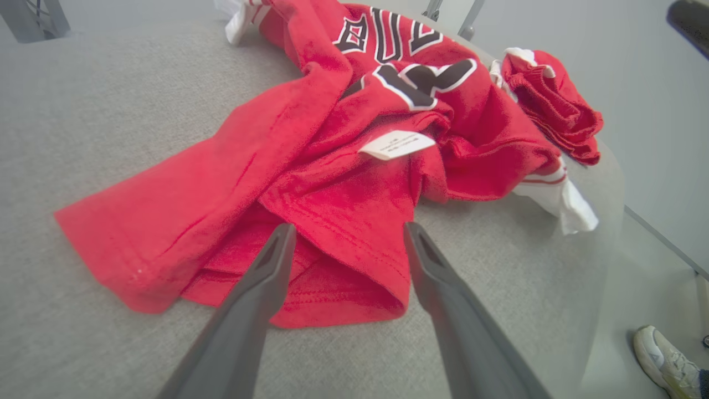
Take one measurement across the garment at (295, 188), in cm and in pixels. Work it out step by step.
Physical span ~ 22.9 cm
Edges: (154, 312), (460, 46)
Span in pixels = sqrt((460 - 154)**2 + (312 - 46)**2) = 405 px
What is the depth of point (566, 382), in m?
0.170
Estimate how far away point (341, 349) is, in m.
0.136
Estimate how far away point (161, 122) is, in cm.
18.2
